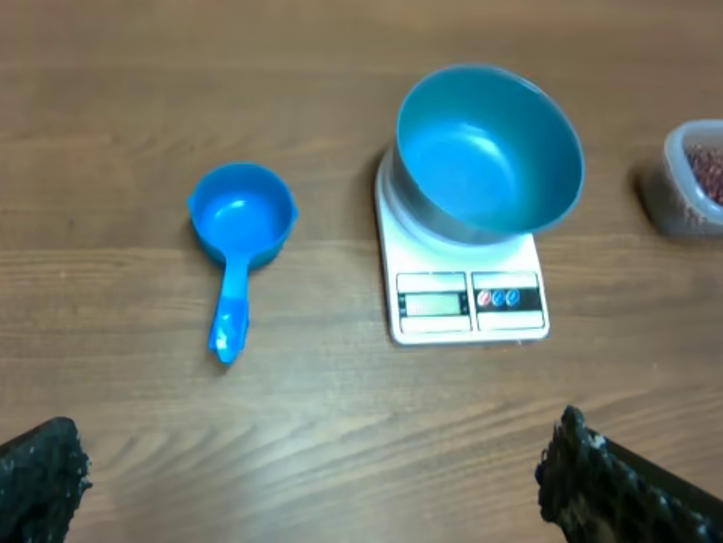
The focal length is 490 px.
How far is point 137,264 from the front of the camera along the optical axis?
16.39 inches

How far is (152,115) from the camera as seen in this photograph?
47.3 cm

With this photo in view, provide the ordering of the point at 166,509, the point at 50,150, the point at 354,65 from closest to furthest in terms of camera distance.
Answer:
the point at 166,509
the point at 50,150
the point at 354,65

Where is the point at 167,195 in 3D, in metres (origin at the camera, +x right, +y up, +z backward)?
(-0.182, 0.071, -0.446)

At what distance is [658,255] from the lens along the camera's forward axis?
0.55m

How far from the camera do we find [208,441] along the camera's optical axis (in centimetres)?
38.1

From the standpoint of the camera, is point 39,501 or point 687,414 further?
point 687,414

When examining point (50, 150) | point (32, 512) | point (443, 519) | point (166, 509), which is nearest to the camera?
point (32, 512)

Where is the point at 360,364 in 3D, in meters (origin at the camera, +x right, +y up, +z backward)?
(-0.001, -0.082, -0.433)

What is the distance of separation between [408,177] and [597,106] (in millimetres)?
355

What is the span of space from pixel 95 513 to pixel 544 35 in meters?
0.71

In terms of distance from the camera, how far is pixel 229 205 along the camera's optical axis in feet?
1.46

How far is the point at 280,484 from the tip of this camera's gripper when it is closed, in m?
0.32

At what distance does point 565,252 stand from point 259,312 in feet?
1.06

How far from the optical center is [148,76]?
48.9cm

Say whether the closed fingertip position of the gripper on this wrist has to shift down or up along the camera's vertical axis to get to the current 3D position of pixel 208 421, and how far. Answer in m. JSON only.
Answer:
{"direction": "down", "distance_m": 0.087}

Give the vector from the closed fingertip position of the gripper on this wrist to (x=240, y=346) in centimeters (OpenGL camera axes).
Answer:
(-8.5, -2.3, -27.4)

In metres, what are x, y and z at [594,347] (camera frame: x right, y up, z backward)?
(0.226, -0.074, -0.494)

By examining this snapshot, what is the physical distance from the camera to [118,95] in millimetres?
472

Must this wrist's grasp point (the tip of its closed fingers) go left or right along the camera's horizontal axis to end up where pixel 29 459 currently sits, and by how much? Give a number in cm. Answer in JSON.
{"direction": "left", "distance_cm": 4.6}

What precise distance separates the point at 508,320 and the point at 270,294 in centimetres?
22.1

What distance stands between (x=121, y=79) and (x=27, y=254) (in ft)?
0.67

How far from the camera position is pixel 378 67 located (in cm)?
56.2

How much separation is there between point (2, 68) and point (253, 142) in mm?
258

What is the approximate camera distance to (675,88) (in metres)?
0.66

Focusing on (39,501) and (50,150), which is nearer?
(39,501)

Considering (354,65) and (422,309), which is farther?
(354,65)
